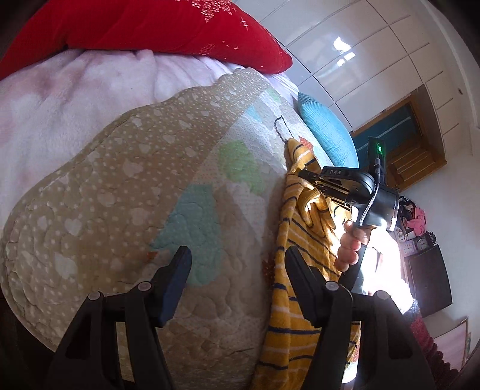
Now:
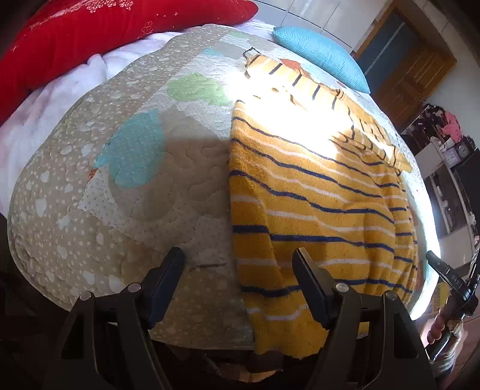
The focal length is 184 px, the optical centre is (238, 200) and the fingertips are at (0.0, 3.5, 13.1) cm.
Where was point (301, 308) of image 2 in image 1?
[289, 371]
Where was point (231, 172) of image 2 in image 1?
[275, 285]
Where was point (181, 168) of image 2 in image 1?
[234, 271]
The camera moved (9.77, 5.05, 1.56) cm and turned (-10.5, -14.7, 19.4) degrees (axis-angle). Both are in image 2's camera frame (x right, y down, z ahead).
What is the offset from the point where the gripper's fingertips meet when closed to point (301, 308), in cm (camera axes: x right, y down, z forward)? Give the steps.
In image 1: (289, 371)
Lens distortion: too large to triangulate
Depth by eye: about 11.5 cm
Right of the camera: about 4.7 cm
Down from the camera: about 8.1 cm
From the fingertips = (right, down, depth) - fingertips = (4.7, 8.1, 11.5) - (0.0, 3.5, 13.1) = (4.7, 4.6, -1.6) cm
Between the fingers? no
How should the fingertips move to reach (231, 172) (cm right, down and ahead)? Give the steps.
In image 1: (275, 285)
Lens distortion: small
Corrected for the turn = (275, 285) rotated by (10.5, 14.7, -19.4) degrees = (346, 228)
Shift in x = 346 - 231 = 115 px
Pixels from centre = 346 - 238 = 108 px
Depth = (focal length * move right - pixels from centre * move ahead) / shift = (184 * 9.77 - 108 * 1.56) / 115 = (1797.68 - 168.48) / 115 = 1629.2 / 115 = 14.2 cm
Right of the camera = (x - centre x) * depth / focal length = (231 - 238) * 14.2 / 184 = -0.5 cm
Down from the camera = (y - centre y) * depth / focal length = (172 - 200) * 14.2 / 184 = -2.2 cm
From the fingertips = (right, down, depth) - fingertips = (-0.5, -2.2, 14.2) - (0.0, 3.5, 13.1) = (-0.5, -5.7, 1.1) cm
Between the fingers? no
